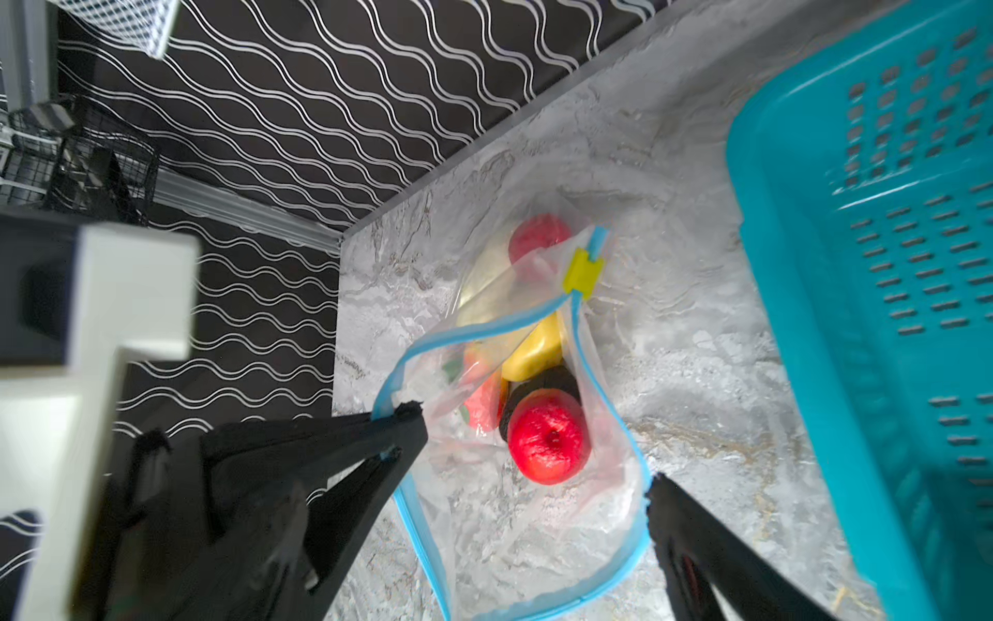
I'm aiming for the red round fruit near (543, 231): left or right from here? From what I can see, right.
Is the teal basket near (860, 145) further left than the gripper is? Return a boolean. false
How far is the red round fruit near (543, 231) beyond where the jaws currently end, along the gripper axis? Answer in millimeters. Close to 239 mm.
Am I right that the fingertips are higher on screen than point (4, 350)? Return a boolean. False.
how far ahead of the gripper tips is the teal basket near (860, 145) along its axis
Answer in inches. Still 5.4 in.
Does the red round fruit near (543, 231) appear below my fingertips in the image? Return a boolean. False.
